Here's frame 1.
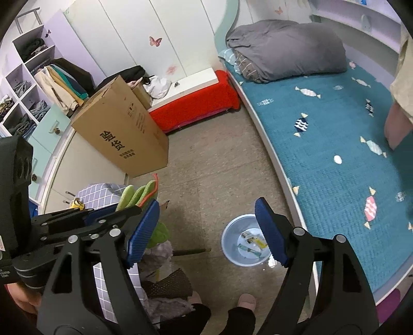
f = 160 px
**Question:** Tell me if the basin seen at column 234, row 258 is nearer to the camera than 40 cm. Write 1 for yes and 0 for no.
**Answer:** 0

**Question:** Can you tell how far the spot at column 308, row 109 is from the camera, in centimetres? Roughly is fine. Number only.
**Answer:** 68

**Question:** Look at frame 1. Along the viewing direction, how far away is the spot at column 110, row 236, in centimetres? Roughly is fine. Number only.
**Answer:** 7

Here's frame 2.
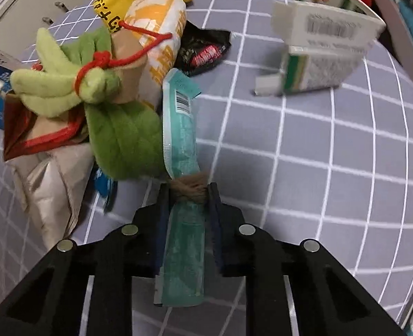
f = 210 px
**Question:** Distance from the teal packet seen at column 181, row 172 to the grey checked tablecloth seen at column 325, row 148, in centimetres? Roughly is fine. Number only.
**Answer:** 10

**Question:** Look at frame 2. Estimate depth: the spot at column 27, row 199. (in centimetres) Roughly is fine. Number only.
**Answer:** 13

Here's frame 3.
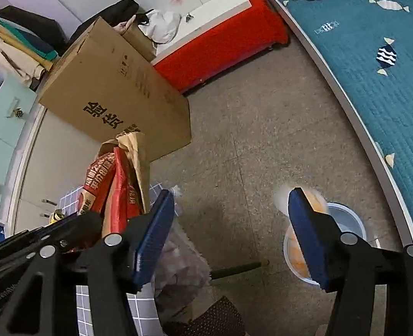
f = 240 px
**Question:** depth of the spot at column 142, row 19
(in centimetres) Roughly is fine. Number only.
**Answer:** 120

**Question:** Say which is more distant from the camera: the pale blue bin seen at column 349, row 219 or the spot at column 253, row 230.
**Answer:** spot at column 253, row 230

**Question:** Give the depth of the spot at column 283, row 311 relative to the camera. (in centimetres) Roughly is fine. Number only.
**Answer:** 79

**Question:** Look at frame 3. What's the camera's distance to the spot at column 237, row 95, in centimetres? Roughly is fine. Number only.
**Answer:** 134

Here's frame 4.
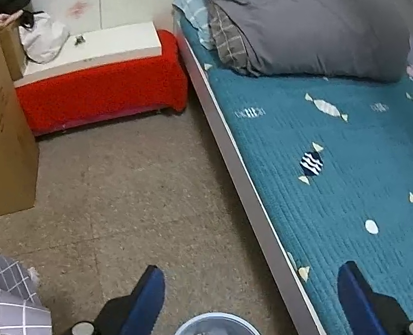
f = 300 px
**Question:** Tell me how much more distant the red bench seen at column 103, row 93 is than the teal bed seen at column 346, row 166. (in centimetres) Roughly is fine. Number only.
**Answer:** 47

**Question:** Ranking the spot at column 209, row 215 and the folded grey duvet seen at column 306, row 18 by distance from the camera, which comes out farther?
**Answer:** spot at column 209, row 215

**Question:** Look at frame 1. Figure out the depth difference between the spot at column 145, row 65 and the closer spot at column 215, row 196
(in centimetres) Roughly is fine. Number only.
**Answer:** 20

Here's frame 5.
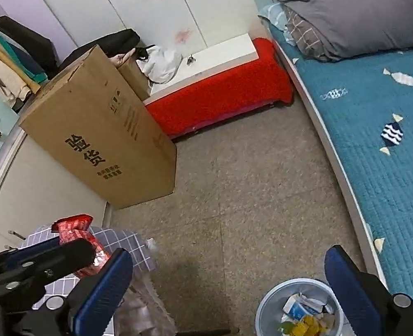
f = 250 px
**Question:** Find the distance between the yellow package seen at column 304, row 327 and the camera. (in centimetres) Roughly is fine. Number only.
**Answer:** 64

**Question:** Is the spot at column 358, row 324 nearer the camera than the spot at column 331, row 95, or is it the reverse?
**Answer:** spot at column 358, row 324

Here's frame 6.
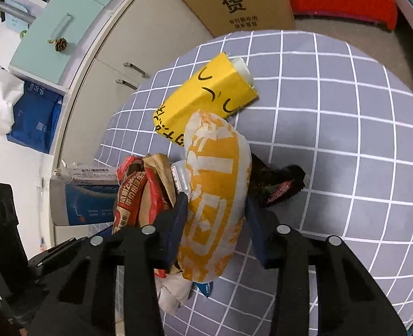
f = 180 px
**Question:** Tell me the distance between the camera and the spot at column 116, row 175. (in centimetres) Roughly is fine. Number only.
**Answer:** 21

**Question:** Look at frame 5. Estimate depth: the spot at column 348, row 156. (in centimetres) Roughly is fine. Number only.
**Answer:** 61

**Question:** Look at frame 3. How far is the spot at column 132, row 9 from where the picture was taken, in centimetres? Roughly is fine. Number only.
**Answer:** 115

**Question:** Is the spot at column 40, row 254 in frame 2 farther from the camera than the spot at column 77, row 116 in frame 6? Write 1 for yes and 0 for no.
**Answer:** 0

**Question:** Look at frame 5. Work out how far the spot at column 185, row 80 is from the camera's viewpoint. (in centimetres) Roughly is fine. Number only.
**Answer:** 133

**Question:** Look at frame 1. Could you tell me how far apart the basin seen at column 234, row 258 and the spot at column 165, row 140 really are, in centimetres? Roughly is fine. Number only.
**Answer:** 119

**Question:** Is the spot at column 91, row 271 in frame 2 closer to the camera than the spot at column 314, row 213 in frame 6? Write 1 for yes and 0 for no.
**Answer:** 1

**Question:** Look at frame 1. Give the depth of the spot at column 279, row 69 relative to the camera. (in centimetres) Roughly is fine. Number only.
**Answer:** 80

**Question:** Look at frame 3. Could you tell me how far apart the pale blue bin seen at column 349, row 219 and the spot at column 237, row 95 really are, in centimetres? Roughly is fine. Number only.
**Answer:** 97

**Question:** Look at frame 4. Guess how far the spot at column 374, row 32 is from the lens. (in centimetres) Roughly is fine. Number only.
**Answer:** 98

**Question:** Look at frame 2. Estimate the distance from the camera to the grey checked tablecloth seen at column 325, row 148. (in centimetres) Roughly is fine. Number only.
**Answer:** 13

